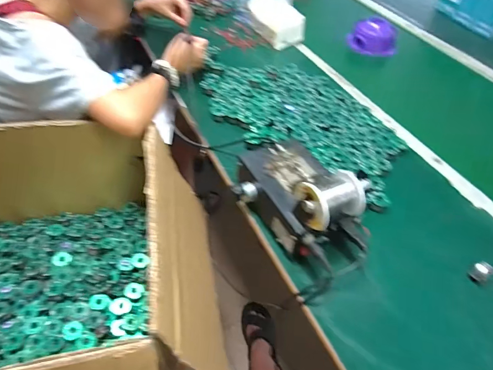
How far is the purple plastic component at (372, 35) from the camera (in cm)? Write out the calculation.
Edges: (347, 38), (397, 38)
True size ≈ 15.1 cm
Apparent size = 397 - 347 = 50 px
Focal length ≈ 350 px
Depth = focal length × true size / apparent size = 350 × 15.1 / 50 = 105.7 cm
